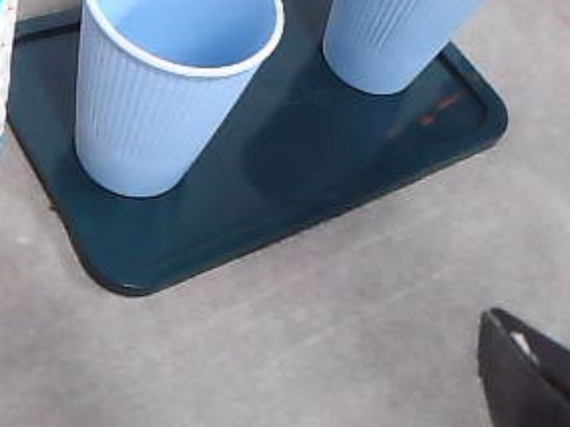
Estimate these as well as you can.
Input: How far into the scene is the spot at pixel <554, 275>, counting from the camera? Reply in plain English.
Output: The camera is 489mm from the spot at pixel <554, 275>.
Input: The spot at pixel <378, 183> nearer to the lens than the spot at pixel <267, 373>?
Output: No.
Input: From the camera's point of view, is the spot at pixel <157, 185> more than 200mm away?
Output: Yes.
